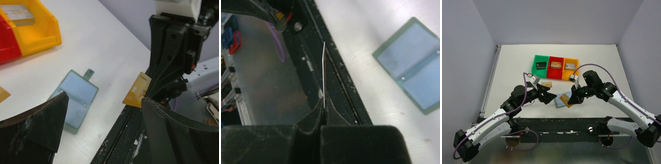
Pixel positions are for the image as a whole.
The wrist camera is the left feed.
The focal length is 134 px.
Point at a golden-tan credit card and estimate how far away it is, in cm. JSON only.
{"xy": [137, 90], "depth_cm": 20.5}
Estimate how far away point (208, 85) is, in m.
0.70
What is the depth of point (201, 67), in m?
0.41
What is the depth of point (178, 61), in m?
0.21
